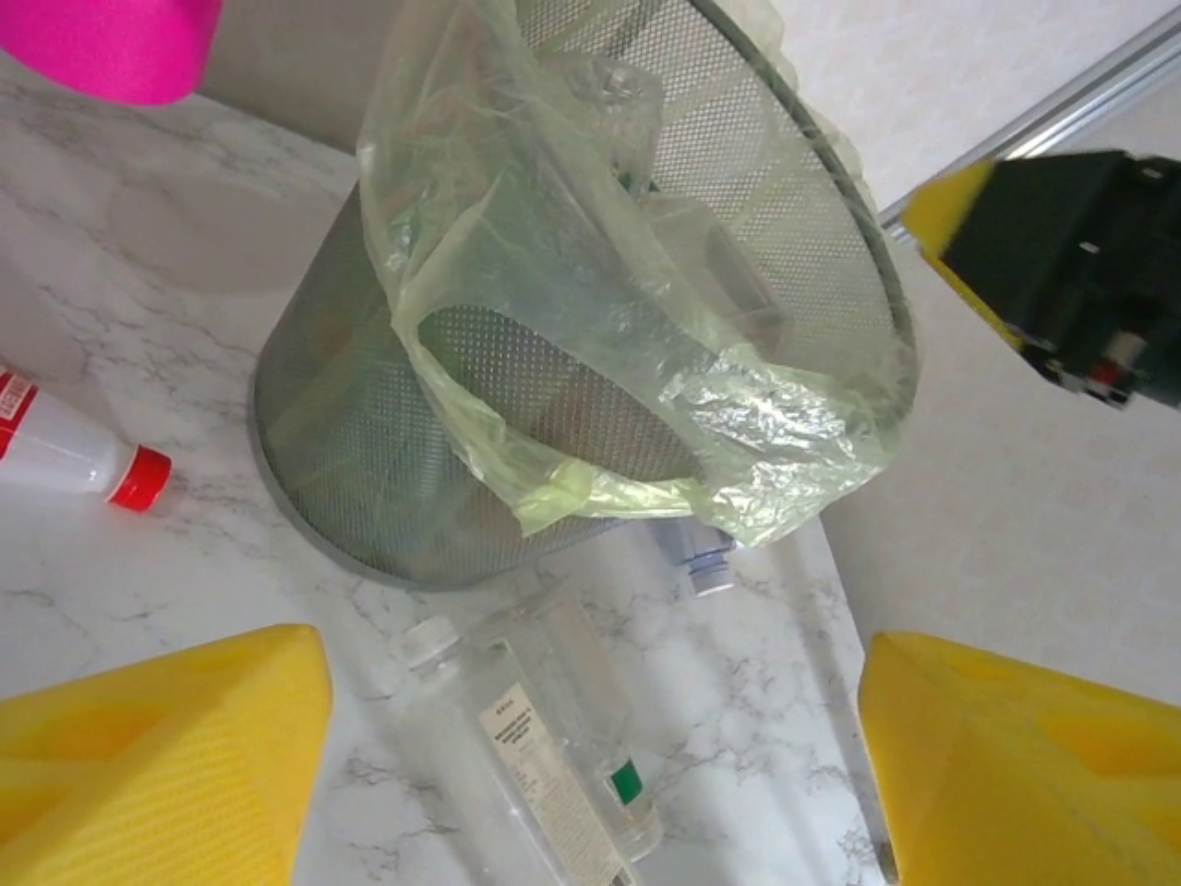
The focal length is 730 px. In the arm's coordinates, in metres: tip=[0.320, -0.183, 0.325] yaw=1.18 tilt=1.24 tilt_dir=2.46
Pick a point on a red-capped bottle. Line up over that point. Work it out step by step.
Red-capped bottle: pixel (65, 453)
Spot straight below the gripper: (92, 844)
Error right in the picture ≈ -0.071 m
Error up in the picture ≈ 0.144 m
Picture right, in the arm's axes = (cos(yaw), sin(yaw)) = (cos(1.18), sin(1.18)) = (0.381, 0.925)
Picture up, in the arm's axes = (-sin(yaw), cos(yaw)) = (-0.925, 0.381)
Move = error right · picture right + error up · picture up = -0.071 · (0.381, 0.925) + 0.144 · (-0.925, 0.381) = (-0.160, -0.011) m
Target = tip + move = (0.320, -0.183) + (-0.160, -0.011) = (0.160, -0.194) m
Length of the move = √((-0.160)² + (-0.011)²) = 0.160 m
Already lined up (within 0.02 m)? 0.160 ≥ 0.02, so no
